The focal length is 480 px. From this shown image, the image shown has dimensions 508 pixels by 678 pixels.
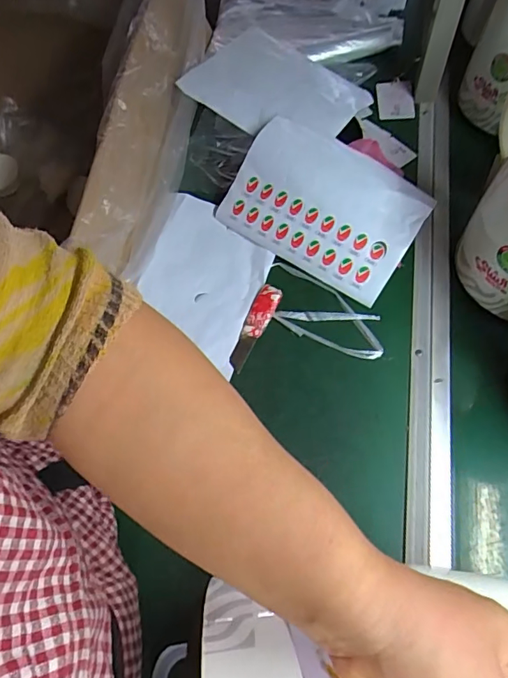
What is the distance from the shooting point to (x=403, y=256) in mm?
561

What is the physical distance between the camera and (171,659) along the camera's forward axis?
407 millimetres

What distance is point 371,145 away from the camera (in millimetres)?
624

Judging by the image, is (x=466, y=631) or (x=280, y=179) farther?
(x=280, y=179)

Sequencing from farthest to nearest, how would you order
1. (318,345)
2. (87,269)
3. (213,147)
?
(213,147) > (318,345) > (87,269)

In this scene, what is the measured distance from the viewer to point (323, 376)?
0.520 metres

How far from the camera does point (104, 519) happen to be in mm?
436

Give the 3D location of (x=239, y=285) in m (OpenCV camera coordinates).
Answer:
(-0.017, -0.065, 0.573)

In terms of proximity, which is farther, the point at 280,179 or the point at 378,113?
the point at 378,113

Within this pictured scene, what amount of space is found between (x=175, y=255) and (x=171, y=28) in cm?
33.1

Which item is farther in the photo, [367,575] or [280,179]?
[280,179]

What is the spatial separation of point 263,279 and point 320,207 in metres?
0.109

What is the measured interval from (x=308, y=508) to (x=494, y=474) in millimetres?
346

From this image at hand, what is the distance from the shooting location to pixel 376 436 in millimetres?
490

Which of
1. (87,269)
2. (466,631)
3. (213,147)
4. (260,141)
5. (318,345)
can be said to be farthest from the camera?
(213,147)

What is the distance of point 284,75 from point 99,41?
30.5 cm

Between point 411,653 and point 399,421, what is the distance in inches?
12.26

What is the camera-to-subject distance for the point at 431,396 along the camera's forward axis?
1.653 feet

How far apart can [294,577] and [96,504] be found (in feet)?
0.930

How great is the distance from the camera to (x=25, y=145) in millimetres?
1014

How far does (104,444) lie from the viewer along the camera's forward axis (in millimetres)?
235

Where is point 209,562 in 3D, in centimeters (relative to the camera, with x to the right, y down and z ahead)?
(-2.3, 11.2, 24.0)

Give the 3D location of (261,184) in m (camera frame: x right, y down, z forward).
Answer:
(0.010, -0.193, 0.596)
